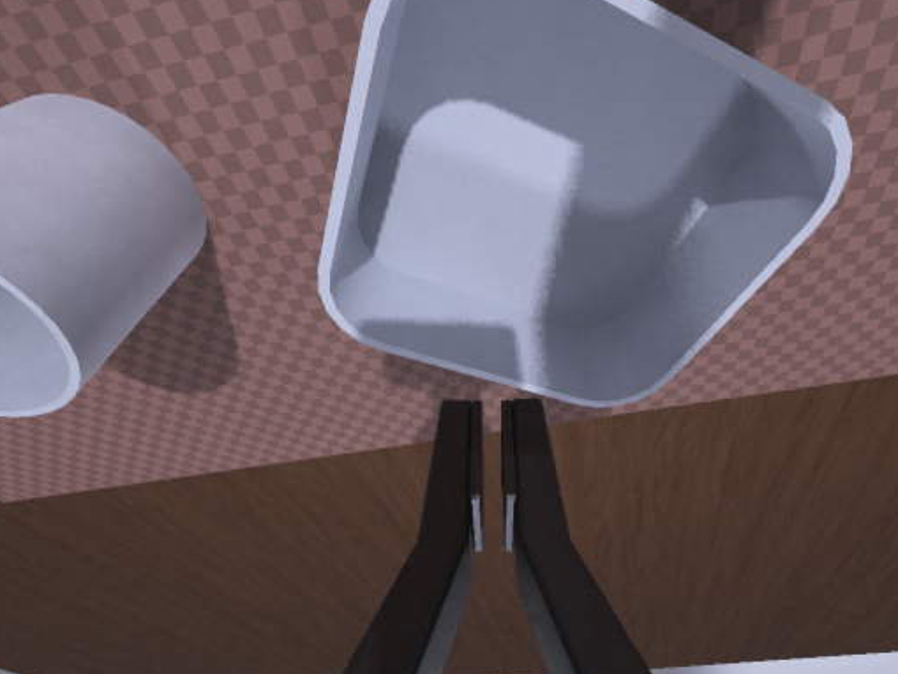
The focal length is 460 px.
Operator: In this image, how far are the gripper's fingertips from the mug located at <50, 240>? Round it.
Robot: About 15 centimeters.
Operator: Relative to the gripper, how far over to the left or right is the bin located at <560, 173>? Round it.
Robot: Right: 3 centimeters.
Operator: how much to nudge the hand left or right for the spot at pixel <106, 267>
Round it.
Robot: Left: 13 centimeters.
Operator: How much left-right adjustment before the fingers are lined up with the spot at pixel <674, 67>? Round it.
Robot: Right: 7 centimeters.
Operator: How far should the end effector advance along its axis to be level with the bin located at <560, 173>? Round it.
Robot: About 14 centimeters.
